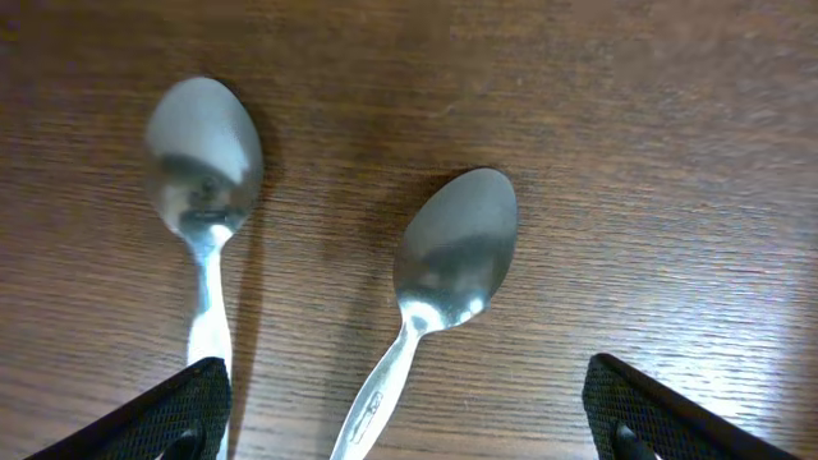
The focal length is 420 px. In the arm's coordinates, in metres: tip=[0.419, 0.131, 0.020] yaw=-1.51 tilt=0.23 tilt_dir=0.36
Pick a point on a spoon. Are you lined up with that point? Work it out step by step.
Spoon: pixel (453, 261)
Going straight down, the gripper lands at: (410, 345)
Offset right in the image ≈ 0.011 m
Offset up in the image ≈ 0.024 m
Image right, in the arm's axes = (cos(yaw), sin(yaw)) = (cos(-1.51), sin(-1.51)) = (0.061, -0.998)
Image up, in the arm's axes = (-sin(yaw), cos(yaw)) = (0.998, 0.061)
Move = offset right × image right + offset up × image up = 0.011 × (0.061, -0.998) + 0.024 × (0.998, 0.061) = (0.025, -0.010) m
New position = tip + move = (0.419, 0.131) + (0.025, -0.010) = (0.444, 0.121) m
Distance to move = √(0.025² + (-0.010)²) = 0.027 m
Lined up (within 0.02 m)? 0.027 ≥ 0.02, so no
